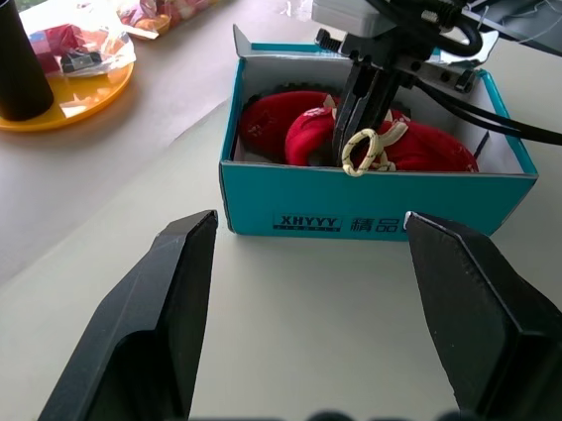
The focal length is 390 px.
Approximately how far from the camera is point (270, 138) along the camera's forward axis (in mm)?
325

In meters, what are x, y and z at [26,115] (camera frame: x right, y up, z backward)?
(-0.253, 0.095, -0.385)

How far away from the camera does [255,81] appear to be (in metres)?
0.348

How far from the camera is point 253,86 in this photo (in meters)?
0.352

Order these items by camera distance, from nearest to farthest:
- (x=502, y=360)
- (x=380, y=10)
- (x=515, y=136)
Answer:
1. (x=502, y=360)
2. (x=380, y=10)
3. (x=515, y=136)

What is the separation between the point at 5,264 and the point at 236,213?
17.3 centimetres

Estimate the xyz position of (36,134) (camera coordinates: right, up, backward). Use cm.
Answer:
(-24.1, 7.5, -38.2)

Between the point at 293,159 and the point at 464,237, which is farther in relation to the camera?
the point at 293,159

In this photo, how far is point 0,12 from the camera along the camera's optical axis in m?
0.319

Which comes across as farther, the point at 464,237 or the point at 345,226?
the point at 345,226

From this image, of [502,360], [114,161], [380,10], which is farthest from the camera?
[114,161]

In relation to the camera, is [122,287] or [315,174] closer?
[122,287]

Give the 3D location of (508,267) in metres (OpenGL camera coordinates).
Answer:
(0.041, -0.010, -0.070)

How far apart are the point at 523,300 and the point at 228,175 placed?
0.198 metres

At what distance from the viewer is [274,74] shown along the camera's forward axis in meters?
0.340

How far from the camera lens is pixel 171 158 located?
0.351 metres

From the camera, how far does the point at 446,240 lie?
0.082 m

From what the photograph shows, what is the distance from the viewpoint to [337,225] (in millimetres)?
281

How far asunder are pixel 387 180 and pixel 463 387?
176 mm

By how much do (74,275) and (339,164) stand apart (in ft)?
0.671

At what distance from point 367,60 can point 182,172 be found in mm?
186

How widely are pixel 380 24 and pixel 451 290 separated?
0.152m

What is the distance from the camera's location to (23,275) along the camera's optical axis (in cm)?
27.8
